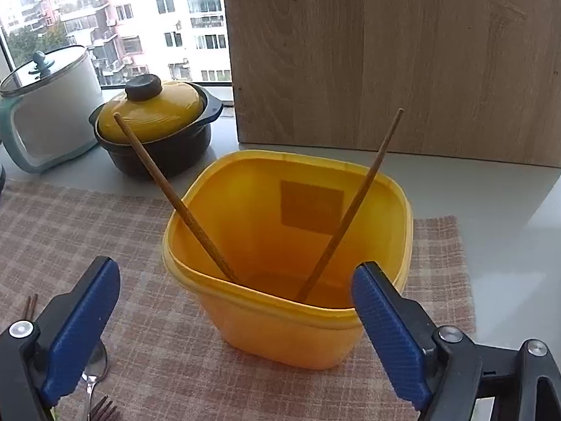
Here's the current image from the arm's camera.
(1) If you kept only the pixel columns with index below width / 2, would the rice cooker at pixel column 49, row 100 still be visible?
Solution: yes
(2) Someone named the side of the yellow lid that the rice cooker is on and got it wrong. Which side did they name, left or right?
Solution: right
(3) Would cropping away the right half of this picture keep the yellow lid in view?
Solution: yes
